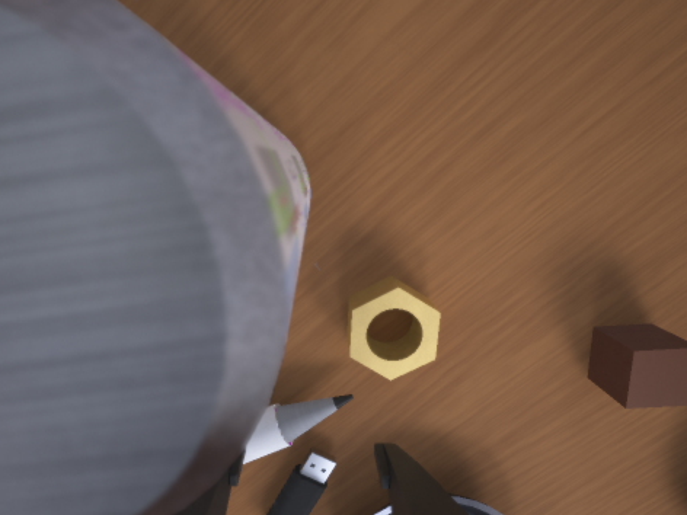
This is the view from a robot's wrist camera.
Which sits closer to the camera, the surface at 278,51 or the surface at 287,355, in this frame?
The surface at 278,51
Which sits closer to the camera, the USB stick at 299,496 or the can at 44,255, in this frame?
The can
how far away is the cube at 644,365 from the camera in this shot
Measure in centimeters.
15.9 cm
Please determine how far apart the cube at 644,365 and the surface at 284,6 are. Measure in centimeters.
17.8 cm
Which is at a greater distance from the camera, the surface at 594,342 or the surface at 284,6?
The surface at 594,342
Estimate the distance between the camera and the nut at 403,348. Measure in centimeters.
16.7 cm
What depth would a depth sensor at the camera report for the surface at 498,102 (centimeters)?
15.9 cm
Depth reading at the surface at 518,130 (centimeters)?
16.1 cm
